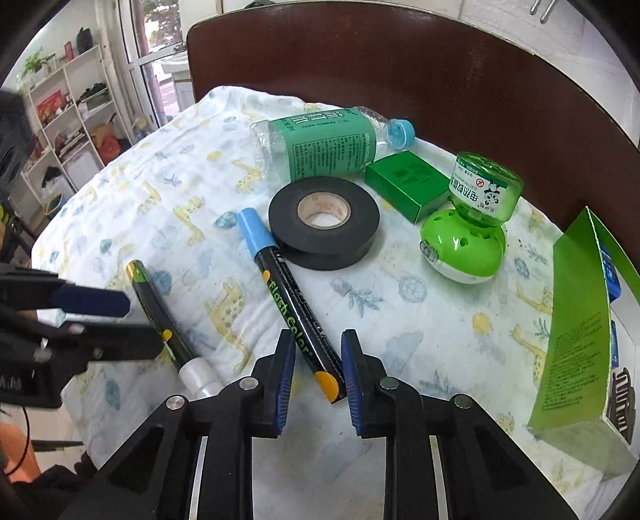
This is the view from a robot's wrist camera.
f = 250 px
Kindly provide the distance between pixel (281,345) and pixel (478,331). I need it in inches.
5.0 inches.
What depth does the camera see pixel (478,331) at? I need it in inches.
5.3 inches.
What distance is there between pixel (367,453) and pixel (138,110)? I need it in inches.
97.5 inches.
